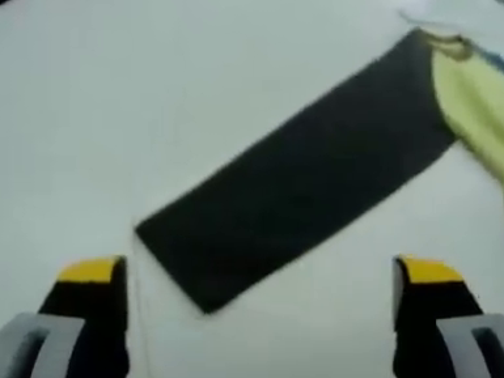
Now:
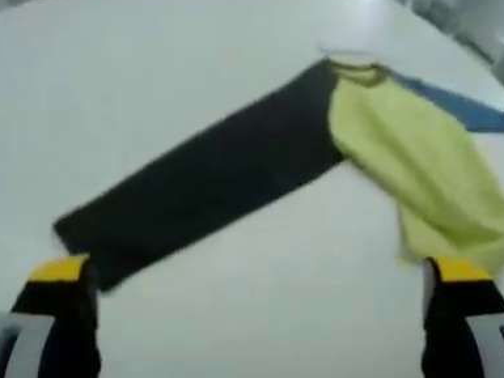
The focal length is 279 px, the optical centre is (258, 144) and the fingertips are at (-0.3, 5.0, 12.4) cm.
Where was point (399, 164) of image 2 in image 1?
out of view
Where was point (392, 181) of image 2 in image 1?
[498, 166]
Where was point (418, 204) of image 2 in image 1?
out of view
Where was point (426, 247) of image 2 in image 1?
out of view
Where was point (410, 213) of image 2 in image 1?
out of view
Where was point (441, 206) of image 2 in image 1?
out of view
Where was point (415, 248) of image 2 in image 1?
out of view
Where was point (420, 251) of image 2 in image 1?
out of view
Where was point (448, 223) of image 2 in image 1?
out of view
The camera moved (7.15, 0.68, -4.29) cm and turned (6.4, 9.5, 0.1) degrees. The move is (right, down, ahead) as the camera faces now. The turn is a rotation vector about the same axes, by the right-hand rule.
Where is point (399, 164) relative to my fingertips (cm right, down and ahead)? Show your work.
In image 1: out of view, so can't triangulate
Depth ≈ 31.9 cm
Right of the camera ≈ 17.8 cm
Down from the camera ≈ 2.5 cm
Offset = (right, down, depth) - fingertips = (17.8, 2.5, 31.9) - (-0.3, 5.0, 12.4) = (18.1, -2.5, 19.5) cm
Between the fingers? no
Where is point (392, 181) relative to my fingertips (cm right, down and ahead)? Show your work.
In image 1: (498, 166)
Lens distortion: too large to triangulate
Depth ≈ 30.2 cm
Right of the camera ≈ 15.8 cm
Down from the camera ≈ 4.3 cm
Offset = (right, down, depth) - fingertips = (15.8, 4.3, 30.2) - (-0.3, 5.0, 12.4) = (16.1, -0.7, 17.8) cm
Between the fingers? no
